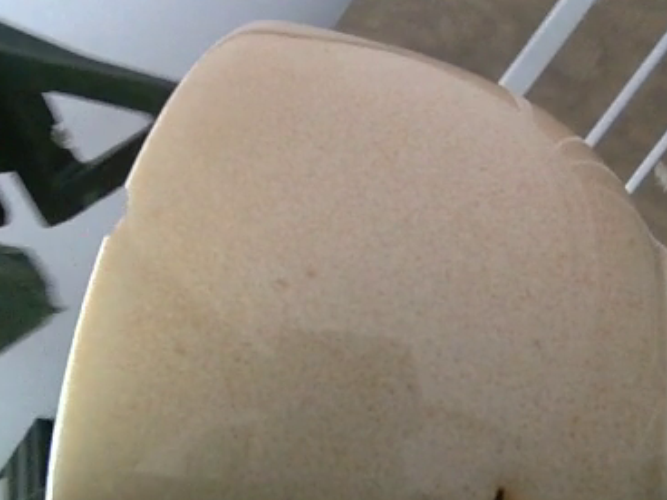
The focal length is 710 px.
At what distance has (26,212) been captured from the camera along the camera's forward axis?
661mm

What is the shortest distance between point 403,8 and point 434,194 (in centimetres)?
49.7

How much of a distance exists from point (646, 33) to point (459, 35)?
0.148 metres

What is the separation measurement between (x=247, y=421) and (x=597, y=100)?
0.324 metres

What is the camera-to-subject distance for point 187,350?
2.77 inches

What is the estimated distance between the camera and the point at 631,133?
1.051 ft

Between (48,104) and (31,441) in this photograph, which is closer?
(48,104)

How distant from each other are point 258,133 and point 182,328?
2.3cm

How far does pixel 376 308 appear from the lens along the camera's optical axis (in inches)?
2.83

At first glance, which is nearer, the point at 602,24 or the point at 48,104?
the point at 48,104

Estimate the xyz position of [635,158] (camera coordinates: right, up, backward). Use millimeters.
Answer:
(139, 42, -314)

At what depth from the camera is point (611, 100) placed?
13.32 inches

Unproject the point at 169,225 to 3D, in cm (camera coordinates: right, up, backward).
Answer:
(-1.7, 0.3, -7.3)

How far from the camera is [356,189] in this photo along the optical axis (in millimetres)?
75

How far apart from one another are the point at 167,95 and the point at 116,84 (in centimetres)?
1.4

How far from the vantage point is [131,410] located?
7.0cm

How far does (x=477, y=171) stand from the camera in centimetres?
7.8

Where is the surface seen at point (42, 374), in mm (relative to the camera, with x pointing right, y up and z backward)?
(-295, -126, -746)

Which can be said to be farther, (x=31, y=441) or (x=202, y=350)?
(x=31, y=441)

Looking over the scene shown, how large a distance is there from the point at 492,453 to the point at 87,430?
1.56 inches

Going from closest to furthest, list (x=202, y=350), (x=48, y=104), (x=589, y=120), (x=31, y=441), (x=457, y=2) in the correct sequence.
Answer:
(x=202, y=350)
(x=48, y=104)
(x=589, y=120)
(x=457, y=2)
(x=31, y=441)

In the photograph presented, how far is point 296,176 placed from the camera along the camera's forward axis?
76 millimetres

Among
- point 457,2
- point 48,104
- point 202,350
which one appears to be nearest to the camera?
point 202,350
